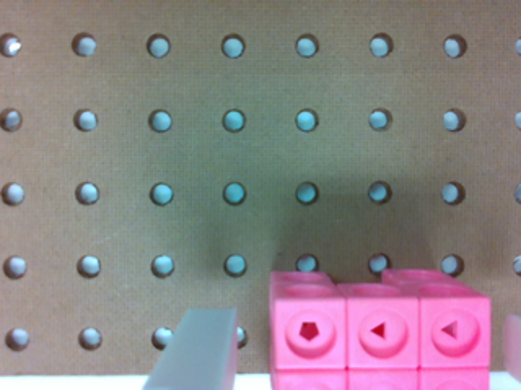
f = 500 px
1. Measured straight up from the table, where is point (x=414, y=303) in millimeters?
40
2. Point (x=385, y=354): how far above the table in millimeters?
40
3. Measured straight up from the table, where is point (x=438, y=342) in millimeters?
38
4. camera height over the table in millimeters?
174
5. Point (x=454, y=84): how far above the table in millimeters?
0
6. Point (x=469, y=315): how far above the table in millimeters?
39
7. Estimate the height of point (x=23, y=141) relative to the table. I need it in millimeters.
0
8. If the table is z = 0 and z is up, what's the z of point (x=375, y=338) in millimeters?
39
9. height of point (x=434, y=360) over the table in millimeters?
40
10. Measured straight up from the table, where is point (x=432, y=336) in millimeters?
38
